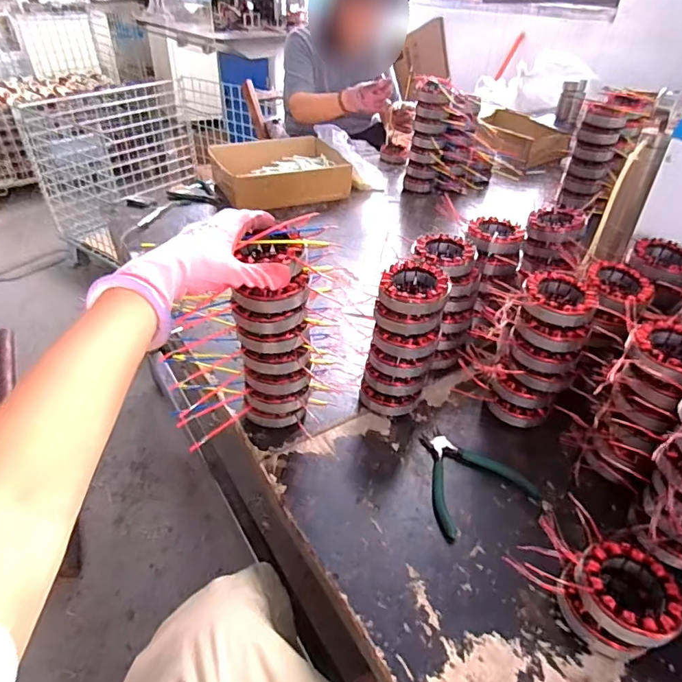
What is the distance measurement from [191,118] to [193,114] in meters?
0.018

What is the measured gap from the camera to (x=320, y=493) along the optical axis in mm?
585

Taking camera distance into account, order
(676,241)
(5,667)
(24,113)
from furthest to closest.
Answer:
(24,113) → (676,241) → (5,667)

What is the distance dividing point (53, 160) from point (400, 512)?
2094mm

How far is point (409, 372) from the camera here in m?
0.637

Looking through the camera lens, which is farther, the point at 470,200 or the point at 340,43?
the point at 340,43

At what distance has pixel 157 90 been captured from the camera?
91.49 inches

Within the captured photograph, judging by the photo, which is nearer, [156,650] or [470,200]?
[156,650]

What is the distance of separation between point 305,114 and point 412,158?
1.376ft

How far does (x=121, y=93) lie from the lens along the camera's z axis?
7.466ft

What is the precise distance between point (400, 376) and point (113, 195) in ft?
6.597

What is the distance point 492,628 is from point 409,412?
27.9 cm

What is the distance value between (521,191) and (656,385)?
109.8 cm

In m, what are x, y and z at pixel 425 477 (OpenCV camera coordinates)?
(0.104, 0.168, 0.603)

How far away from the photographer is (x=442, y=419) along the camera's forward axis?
2.243ft

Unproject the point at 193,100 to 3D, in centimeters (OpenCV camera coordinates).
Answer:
(-72.5, -117.9, 239.9)

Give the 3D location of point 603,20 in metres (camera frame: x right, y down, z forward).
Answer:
(1.041, -1.272, 1.947)

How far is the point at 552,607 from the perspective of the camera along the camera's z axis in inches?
19.31

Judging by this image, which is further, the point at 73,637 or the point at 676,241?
the point at 73,637

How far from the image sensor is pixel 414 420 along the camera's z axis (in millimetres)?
677

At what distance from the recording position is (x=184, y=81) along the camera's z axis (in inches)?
89.43

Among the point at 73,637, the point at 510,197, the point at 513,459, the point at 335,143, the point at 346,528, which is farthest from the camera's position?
the point at 510,197

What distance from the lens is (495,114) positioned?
5.772 ft
